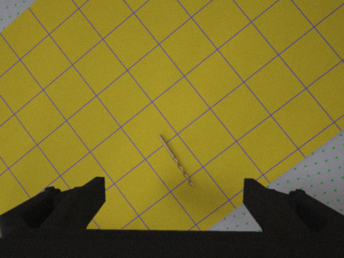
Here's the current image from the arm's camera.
What is the depth value of the spot at pixel 47,39?
Options: 25 inches | 7 inches | 16 inches | 10 inches
-> 7 inches
What is the depth value of the spot at pixel 316,119?
Options: 6 inches | 11 inches
-> 6 inches
What is the depth value of the spot at pixel 223,103?
Options: 10 inches | 6 inches
-> 6 inches
What is the depth value of the spot at pixel 94,85?
Options: 4 inches | 7 inches | 10 inches
-> 7 inches
What is the depth value of the spot at pixel 319,10?
Options: 11 inches | 22 inches | 6 inches | 3 inches
-> 6 inches
What is the depth value of the spot at pixel 196,128?
Options: 6 inches | 3 inches
-> 6 inches
At what distance from the camera does the spot at pixel 115,91 appear?
Options: 3 inches | 7 inches | 2 inches
-> 7 inches
